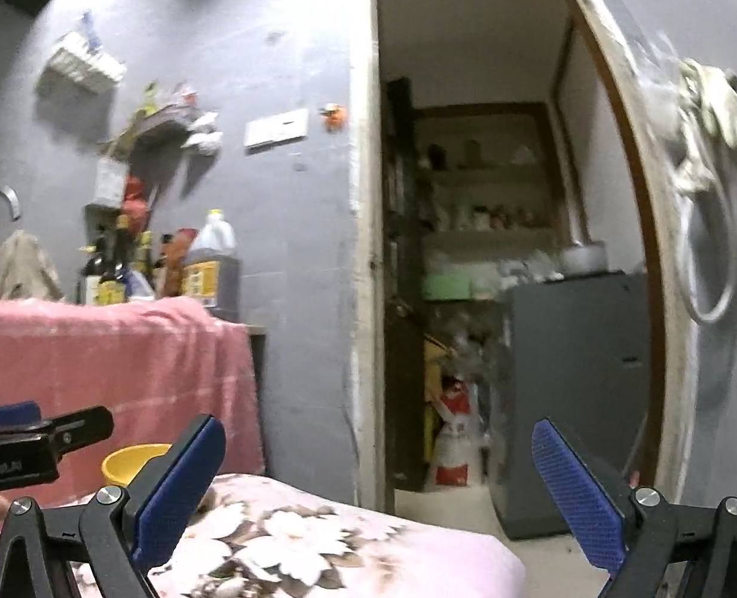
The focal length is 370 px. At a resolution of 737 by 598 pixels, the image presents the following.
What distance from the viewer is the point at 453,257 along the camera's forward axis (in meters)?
2.029

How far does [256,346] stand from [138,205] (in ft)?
1.946

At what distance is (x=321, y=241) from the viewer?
80.4 cm

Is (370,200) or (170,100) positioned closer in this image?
(370,200)

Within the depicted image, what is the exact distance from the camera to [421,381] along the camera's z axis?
152.6 centimetres

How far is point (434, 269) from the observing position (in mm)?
2022

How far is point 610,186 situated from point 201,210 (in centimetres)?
149.7

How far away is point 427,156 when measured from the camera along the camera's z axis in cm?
208.1

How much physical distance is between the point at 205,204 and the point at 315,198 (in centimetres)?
33.0

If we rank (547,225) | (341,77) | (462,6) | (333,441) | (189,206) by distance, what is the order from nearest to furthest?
(333,441)
(341,77)
(189,206)
(462,6)
(547,225)

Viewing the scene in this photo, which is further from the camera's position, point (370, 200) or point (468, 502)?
point (468, 502)

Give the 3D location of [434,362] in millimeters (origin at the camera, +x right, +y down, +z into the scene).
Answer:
(294, 283, 1618)

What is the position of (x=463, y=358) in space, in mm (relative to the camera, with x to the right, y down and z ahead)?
(420, 263, 1578)

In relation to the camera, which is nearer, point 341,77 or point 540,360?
point 341,77

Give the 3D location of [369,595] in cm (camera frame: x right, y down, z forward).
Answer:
(0.0, 22.9, 21.7)

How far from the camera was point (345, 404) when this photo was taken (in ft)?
2.488

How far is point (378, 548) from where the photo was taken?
0.281m

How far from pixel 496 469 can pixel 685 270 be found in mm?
1027

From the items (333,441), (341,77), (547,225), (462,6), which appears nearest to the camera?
(333,441)

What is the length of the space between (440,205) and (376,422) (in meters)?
1.559

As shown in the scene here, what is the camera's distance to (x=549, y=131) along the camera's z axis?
1809mm

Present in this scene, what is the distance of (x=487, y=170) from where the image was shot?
1.946 meters

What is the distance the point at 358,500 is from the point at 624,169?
4.523 feet
